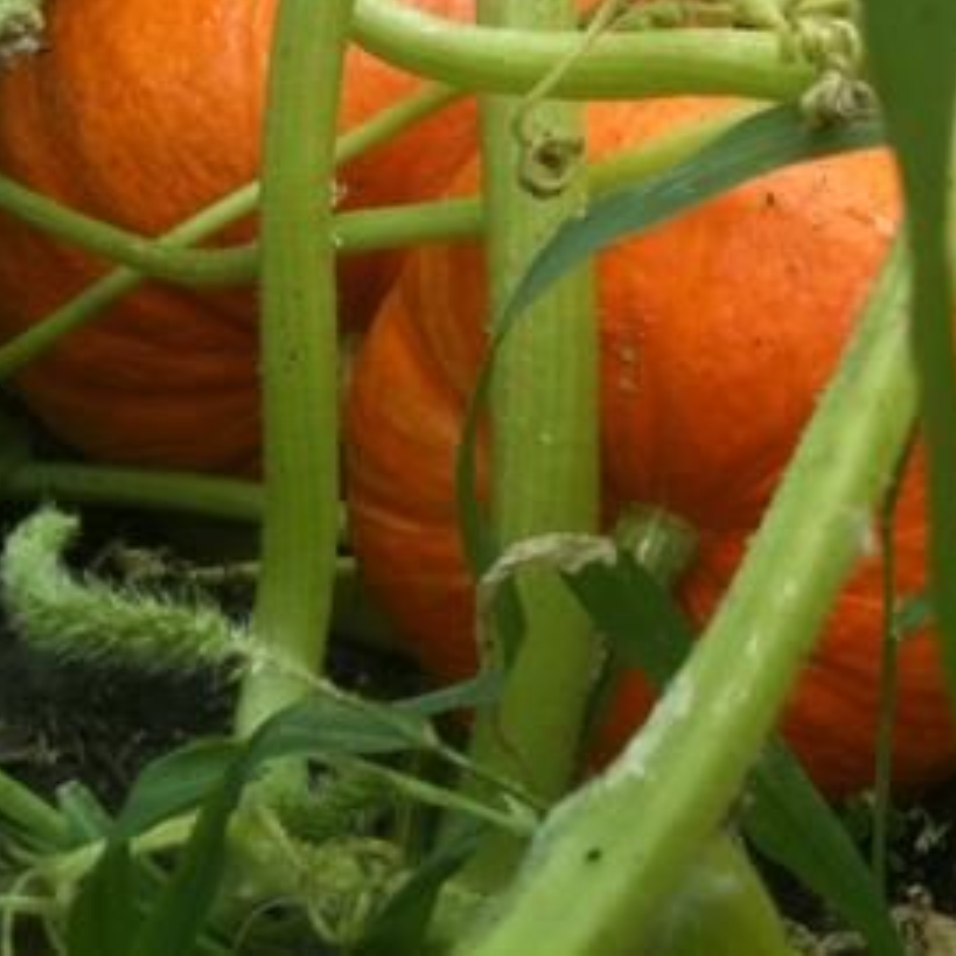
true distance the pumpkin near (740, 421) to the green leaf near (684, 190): 0.30 m.
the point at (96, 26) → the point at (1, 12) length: 0.14 m.
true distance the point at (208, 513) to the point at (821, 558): 0.65 m.
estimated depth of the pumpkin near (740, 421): 1.52 m.
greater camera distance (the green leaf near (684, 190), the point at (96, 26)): The point at (96, 26).
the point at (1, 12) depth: 1.57 m.
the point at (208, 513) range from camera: 1.70 m.
